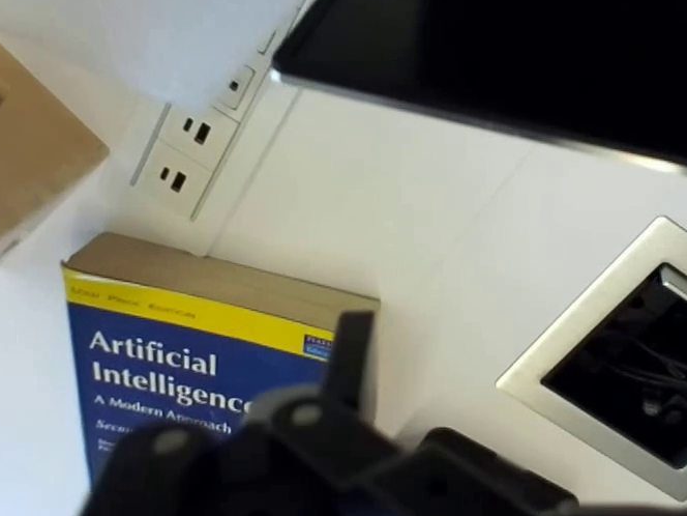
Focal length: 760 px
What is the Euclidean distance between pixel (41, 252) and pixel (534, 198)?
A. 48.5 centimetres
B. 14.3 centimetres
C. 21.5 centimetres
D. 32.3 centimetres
D
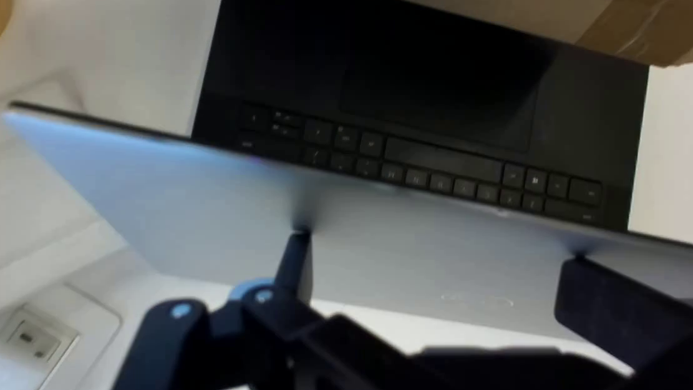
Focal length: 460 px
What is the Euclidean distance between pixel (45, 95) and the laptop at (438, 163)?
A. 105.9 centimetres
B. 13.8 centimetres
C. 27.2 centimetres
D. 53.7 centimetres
C
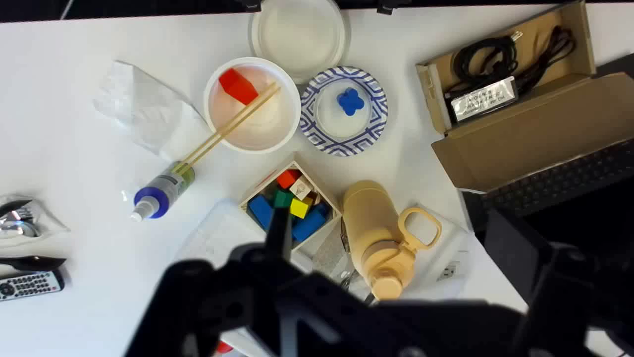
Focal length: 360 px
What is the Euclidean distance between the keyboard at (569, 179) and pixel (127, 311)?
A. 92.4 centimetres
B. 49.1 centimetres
A
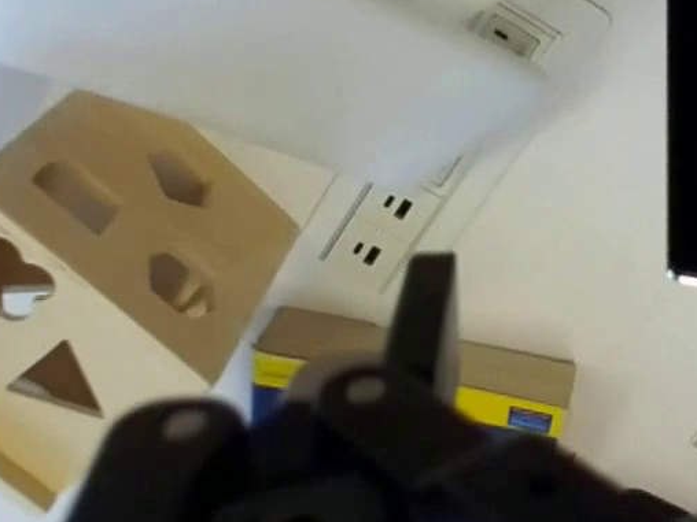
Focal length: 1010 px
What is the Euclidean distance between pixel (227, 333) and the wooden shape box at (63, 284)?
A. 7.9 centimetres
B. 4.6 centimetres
A
